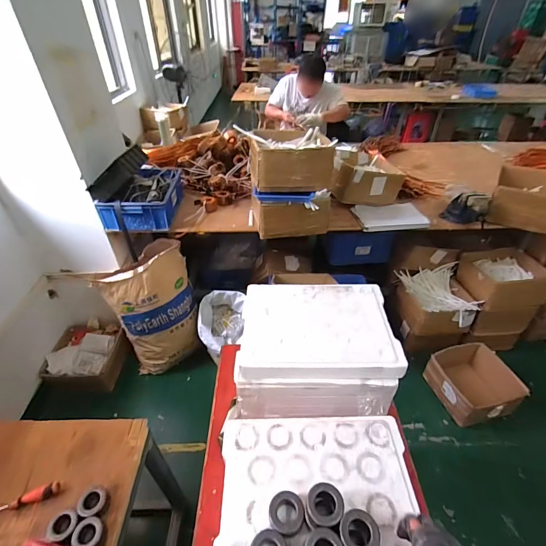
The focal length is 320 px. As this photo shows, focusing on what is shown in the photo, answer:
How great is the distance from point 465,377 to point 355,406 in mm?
1218

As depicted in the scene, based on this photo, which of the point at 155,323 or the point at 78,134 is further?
the point at 155,323

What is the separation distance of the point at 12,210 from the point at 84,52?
0.745 metres

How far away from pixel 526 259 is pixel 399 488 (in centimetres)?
160.7

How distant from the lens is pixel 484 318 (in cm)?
166.0

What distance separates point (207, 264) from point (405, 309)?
58.09 inches

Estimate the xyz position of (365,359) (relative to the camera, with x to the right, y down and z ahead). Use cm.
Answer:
(21.2, 19.8, 72.7)

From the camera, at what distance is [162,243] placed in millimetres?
1581

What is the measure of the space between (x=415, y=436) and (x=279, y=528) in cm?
116.7

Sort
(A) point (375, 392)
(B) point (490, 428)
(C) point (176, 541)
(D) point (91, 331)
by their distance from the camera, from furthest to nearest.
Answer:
1. (D) point (91, 331)
2. (B) point (490, 428)
3. (C) point (176, 541)
4. (A) point (375, 392)

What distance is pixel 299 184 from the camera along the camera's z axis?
1324mm

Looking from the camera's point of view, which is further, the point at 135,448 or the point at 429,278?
the point at 429,278

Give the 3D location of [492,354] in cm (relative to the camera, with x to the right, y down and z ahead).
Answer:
(111.0, 41.2, 160.7)

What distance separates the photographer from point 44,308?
5.193ft

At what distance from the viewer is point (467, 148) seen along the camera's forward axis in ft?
6.896

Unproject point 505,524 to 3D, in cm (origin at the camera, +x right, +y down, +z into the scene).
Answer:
(88.6, 96.2, 121.3)

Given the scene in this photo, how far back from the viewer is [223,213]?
157.2cm

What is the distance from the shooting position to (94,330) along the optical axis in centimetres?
177.6

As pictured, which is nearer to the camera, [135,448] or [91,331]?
[135,448]

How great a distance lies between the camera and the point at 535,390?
1.738 meters

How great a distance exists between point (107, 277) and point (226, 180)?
2.403 feet

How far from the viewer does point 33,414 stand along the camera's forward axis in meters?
1.463

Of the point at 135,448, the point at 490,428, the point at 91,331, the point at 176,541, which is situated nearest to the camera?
the point at 135,448
